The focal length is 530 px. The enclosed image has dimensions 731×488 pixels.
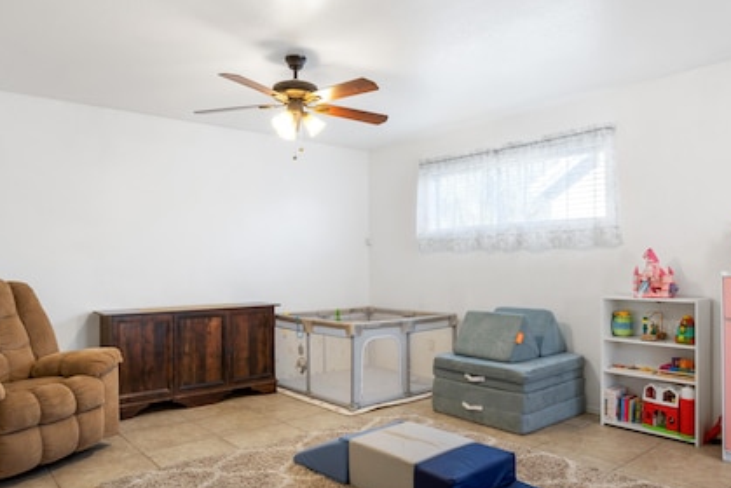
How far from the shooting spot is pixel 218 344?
4.80 metres

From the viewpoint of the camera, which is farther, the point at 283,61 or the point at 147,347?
the point at 147,347

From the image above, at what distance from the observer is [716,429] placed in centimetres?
361

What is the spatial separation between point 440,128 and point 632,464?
358 cm

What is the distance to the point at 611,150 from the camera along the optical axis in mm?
4350

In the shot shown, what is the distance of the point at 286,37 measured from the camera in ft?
10.9

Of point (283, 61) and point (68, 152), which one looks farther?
point (68, 152)

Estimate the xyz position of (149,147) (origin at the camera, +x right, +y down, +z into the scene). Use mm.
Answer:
(-2028, -897, 4986)

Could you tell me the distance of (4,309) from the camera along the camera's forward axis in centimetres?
374

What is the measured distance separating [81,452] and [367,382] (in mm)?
2501

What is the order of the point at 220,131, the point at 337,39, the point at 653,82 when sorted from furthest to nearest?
the point at 220,131
the point at 653,82
the point at 337,39

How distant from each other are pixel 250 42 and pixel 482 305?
3.26m

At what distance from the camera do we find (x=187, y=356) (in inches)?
182

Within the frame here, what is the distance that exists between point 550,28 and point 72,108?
388 centimetres

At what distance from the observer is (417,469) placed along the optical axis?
8.12 ft

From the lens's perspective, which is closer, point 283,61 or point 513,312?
point 283,61

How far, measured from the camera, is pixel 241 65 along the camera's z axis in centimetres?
377

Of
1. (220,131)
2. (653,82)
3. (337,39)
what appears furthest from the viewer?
(220,131)

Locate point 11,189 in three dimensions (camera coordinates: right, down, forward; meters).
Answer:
(-2.86, -0.44, 4.27)

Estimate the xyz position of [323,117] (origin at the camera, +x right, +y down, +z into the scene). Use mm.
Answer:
(-388, -1159, 4941)

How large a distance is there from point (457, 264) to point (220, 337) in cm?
248

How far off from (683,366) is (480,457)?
7.04ft

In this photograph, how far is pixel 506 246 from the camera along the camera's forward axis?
198 inches
